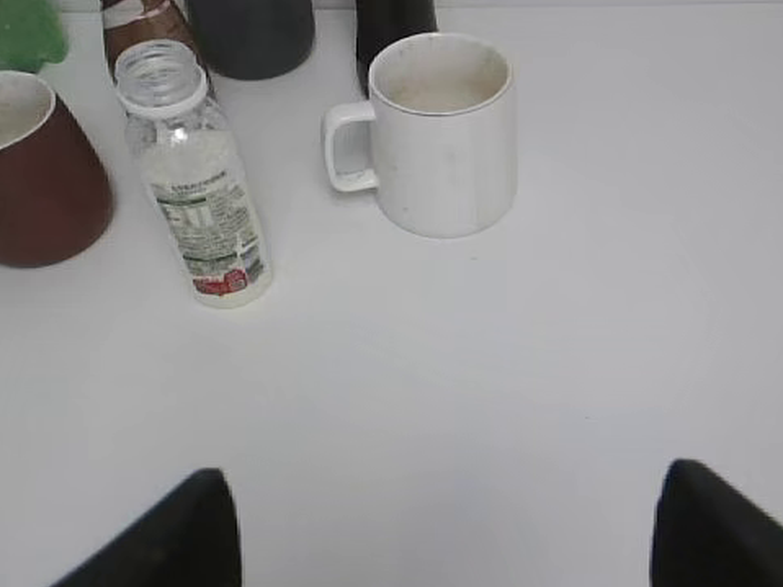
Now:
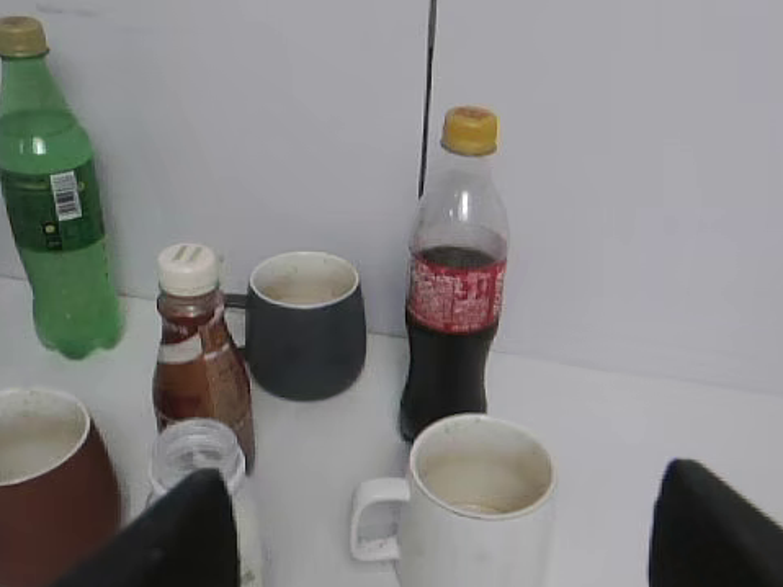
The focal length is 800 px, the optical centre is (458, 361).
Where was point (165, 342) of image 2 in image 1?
[106, 6]
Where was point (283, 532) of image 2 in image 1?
[267, 189]
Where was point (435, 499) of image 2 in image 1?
[397, 106]
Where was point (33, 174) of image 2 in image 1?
out of view
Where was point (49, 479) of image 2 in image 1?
[31, 145]
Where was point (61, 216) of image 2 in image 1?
out of view
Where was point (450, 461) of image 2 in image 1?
[410, 88]
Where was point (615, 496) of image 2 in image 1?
[578, 114]
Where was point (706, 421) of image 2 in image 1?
[664, 36]
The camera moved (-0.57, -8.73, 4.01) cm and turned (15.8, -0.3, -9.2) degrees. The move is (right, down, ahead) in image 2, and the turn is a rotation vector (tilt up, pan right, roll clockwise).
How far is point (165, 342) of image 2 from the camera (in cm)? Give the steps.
In image 1: (106, 6)
Lens distortion: small
Without the rotation = (106, 6) rotated by (-15.8, 0.3, 9.2) degrees = (180, 201)
Parallax in y = 201 - 342 = -141 px
Pixels from centre = 201 - 361 = -160 px
Depth = (focal length × move down - pixels from centre × move ahead) / parallax = (800 × (-8.73) - (-160) × 4.01) / (-141) = (-6984 - (-641.6)) / (-141) = -6342.4 / (-141) = 45.0 cm
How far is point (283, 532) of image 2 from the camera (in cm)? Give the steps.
In image 1: (267, 189)
Lens distortion: small
Without the rotation = (267, 189) rotated by (-15.8, 0.3, 9.2) degrees = (288, 384)
Parallax in y = 384 - 532 = -148 px
Pixels from centre = 384 - 361 = 23 px
Depth = (focal length × move down - pixels from centre × move ahead) / parallax = (800 × (-8.73) - 23 × 4.01) / (-148) = (-6984 - 92.23) / (-148) = -7076.23 / (-148) = 47.8 cm
